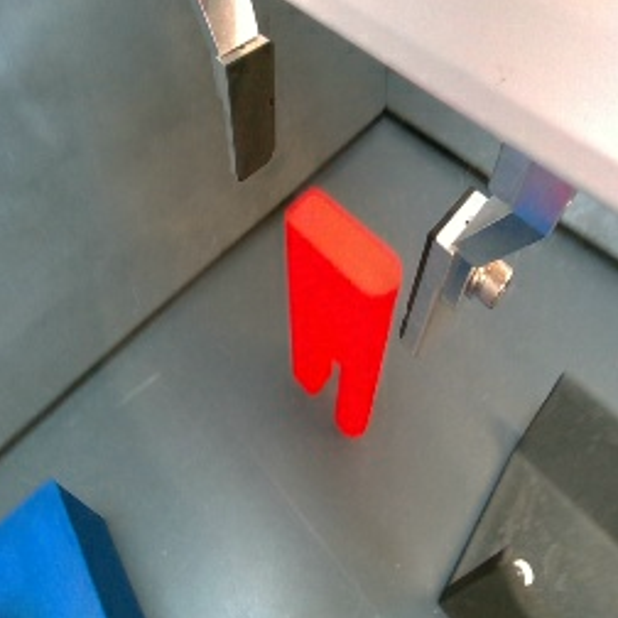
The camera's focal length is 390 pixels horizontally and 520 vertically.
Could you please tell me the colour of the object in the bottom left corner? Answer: The object in the bottom left corner is blue.
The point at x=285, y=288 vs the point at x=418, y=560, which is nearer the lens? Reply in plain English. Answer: The point at x=285, y=288 and the point at x=418, y=560 differ in depth, and the closer of them is the point at x=418, y=560.
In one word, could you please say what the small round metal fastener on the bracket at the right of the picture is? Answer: Screw
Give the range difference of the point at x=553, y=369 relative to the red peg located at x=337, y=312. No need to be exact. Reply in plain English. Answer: The point at x=553, y=369 is farther from the camera than the red peg located at x=337, y=312 by 80 millimetres.
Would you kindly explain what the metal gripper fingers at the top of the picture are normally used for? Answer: They are normally used for grasping and holding objects.
